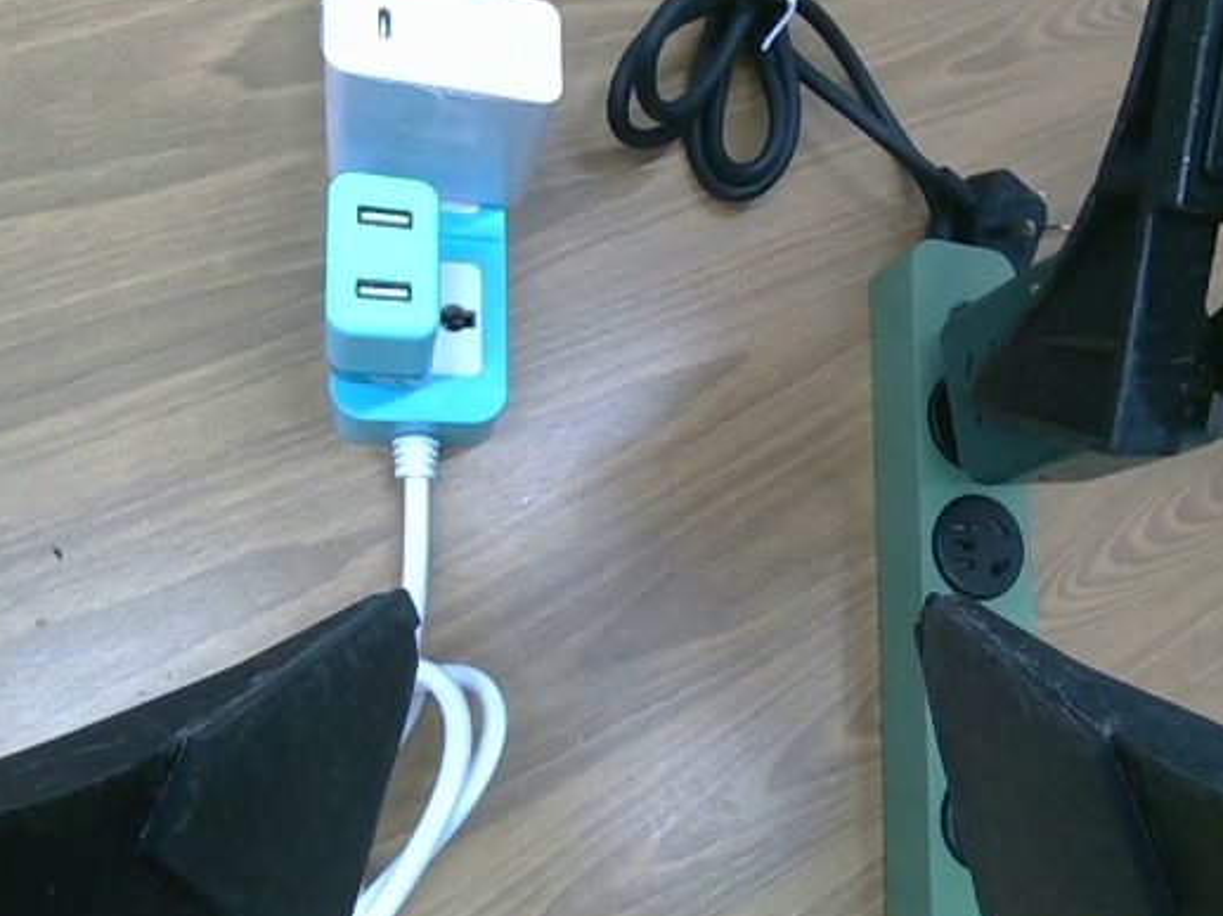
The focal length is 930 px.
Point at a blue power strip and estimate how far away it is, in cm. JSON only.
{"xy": [457, 401], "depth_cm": 26.2}
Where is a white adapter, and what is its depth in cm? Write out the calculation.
Position in the image: (443, 69)
Edge pixels: (327, 66), (550, 111)
Apparent size = √((550 - 327)² + (111 - 66)²) = 227 px
Physical size ≈ 5.1 cm
Depth = focal length × physical size / apparent size = 930 × 5.1 / 227 = 20.9 cm
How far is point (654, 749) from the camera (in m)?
0.298
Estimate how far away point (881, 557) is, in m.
0.334
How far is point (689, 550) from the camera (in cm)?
31.2
